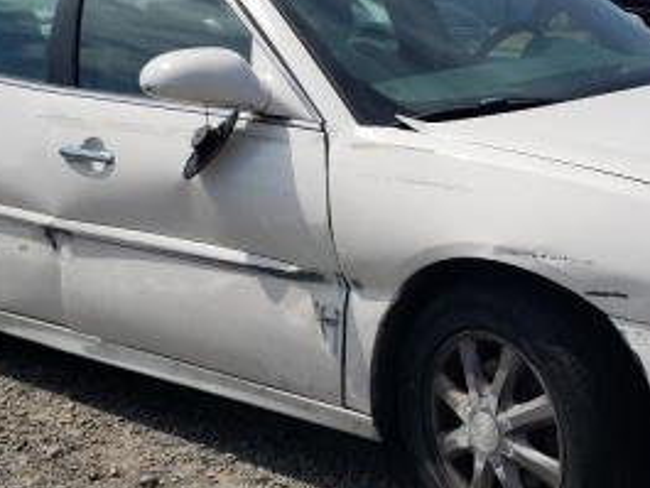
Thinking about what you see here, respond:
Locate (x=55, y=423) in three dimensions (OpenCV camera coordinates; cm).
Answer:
(-84, 57, 422)

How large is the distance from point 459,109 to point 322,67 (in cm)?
37

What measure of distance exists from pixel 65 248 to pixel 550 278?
1731mm

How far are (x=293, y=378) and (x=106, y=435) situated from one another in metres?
0.96

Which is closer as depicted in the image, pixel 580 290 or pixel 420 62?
pixel 580 290

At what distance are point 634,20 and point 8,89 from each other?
6.64 feet

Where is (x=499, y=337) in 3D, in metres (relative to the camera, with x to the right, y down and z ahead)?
(0.39, 0.21, 2.88)

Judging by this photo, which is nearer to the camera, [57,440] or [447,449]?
[447,449]

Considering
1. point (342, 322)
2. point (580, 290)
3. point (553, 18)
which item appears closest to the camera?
point (580, 290)

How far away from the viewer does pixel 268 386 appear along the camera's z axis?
346cm

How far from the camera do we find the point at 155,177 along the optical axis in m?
3.60

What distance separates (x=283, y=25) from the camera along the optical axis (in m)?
3.43

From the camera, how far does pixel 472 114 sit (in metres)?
3.22

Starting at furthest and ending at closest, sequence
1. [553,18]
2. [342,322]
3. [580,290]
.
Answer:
[553,18]
[342,322]
[580,290]

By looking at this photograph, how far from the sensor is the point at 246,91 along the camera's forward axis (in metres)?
3.27

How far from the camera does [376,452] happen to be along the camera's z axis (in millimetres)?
3831

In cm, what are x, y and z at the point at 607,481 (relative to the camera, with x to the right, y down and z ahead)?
(61, 52, 275)

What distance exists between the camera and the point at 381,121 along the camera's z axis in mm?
3177

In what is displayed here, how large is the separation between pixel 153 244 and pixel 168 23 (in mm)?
649

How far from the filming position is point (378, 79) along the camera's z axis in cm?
333

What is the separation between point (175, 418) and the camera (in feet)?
13.8

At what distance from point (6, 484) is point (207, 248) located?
0.93 meters

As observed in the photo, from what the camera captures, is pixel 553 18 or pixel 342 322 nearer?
pixel 342 322
